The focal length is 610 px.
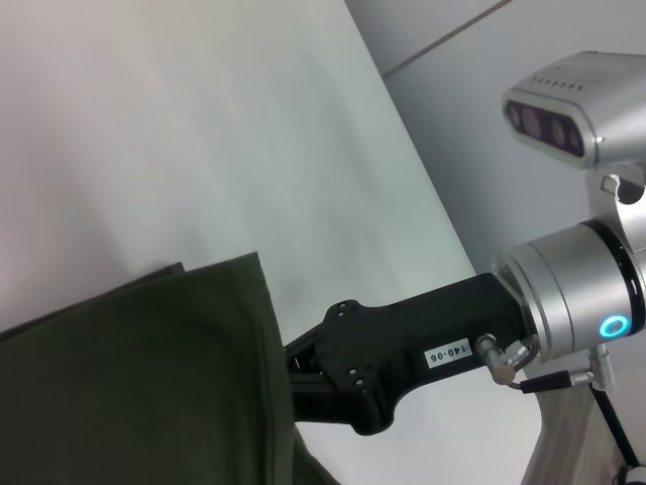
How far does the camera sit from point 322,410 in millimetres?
273

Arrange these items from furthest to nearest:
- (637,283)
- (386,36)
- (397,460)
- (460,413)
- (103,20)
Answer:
(386,36) → (460,413) → (397,460) → (103,20) → (637,283)

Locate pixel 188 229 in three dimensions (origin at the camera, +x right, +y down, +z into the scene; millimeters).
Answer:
(-75, -10, 363)

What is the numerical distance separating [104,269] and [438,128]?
0.418 meters

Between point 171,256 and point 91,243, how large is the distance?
0.156ft

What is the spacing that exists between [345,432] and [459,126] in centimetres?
34.8

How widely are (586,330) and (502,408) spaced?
351 millimetres

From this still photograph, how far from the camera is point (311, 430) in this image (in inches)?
15.24

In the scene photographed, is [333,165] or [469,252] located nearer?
[333,165]

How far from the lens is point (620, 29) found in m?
0.523

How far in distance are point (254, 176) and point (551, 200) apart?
0.330 metres

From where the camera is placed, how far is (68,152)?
0.319 metres

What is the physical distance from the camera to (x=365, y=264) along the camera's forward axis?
490 mm

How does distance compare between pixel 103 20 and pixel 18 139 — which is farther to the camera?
pixel 103 20

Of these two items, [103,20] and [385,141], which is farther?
[385,141]

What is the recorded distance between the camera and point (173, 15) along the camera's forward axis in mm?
415

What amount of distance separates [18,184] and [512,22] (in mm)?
449

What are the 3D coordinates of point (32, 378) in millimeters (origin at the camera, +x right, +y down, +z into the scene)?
(-116, 54, 255)

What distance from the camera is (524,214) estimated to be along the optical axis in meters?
0.628

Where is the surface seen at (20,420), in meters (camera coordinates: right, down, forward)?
(-0.117, 0.069, 0.246)

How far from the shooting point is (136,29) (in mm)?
385

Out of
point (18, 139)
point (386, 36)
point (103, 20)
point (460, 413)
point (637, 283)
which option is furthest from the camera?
point (386, 36)

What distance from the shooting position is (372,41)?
2.059 feet
